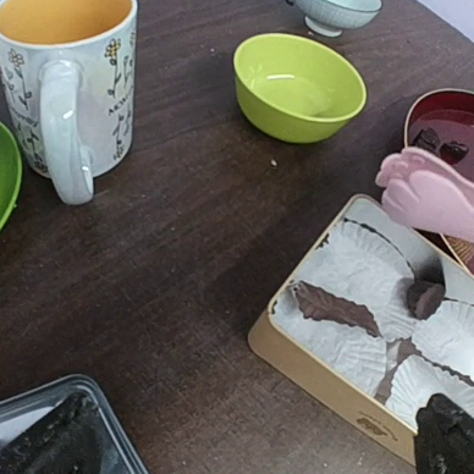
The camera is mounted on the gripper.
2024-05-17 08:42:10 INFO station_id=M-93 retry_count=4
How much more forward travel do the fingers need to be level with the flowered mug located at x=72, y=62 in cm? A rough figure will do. 14 cm from the fingertips.
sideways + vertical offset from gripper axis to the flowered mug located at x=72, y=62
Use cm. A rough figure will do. It needs 10 cm to the left and 8 cm up.
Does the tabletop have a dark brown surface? Yes, it's dark brown.
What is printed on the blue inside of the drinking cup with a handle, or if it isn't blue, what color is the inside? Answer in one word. Orange
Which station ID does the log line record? Station M-93
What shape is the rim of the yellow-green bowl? The bowl's rim is round.
